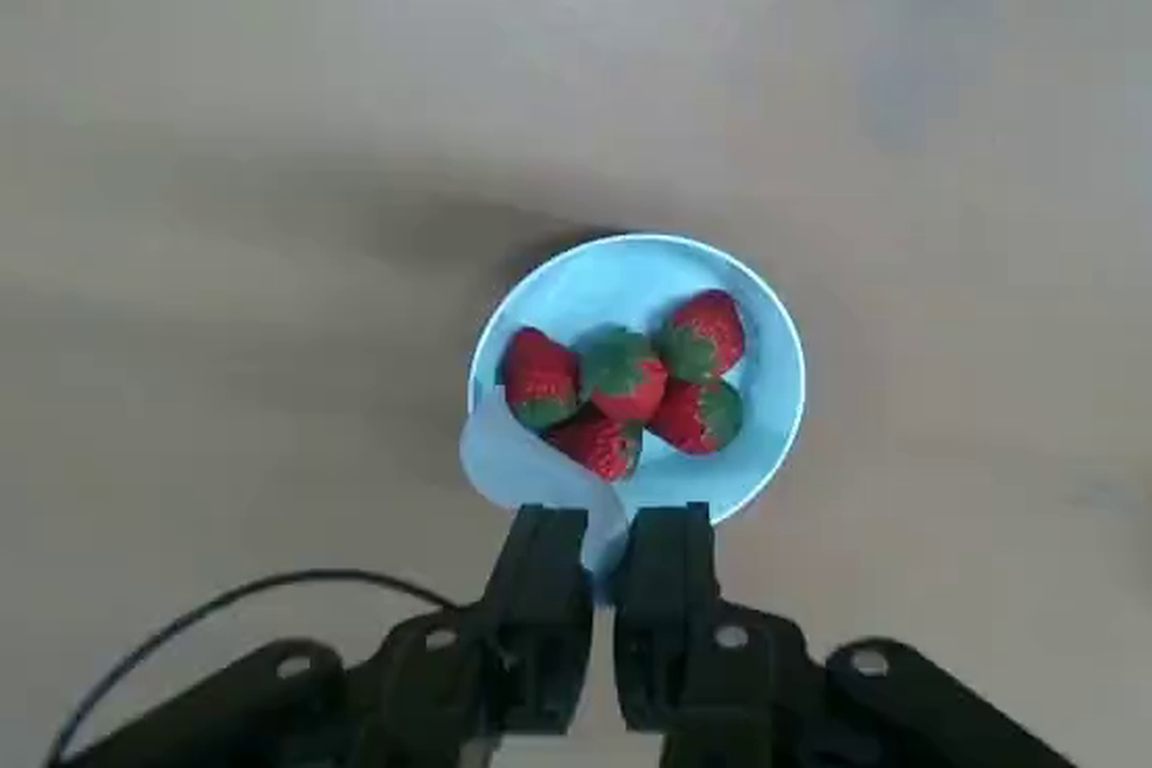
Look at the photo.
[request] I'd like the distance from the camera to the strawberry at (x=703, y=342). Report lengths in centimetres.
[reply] About 29.1 centimetres
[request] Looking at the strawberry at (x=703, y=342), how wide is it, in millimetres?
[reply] About 31 millimetres
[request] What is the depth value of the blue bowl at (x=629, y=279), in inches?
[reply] About 12.1 inches
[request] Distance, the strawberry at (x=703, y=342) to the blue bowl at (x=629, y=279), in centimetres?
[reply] About 4.0 centimetres
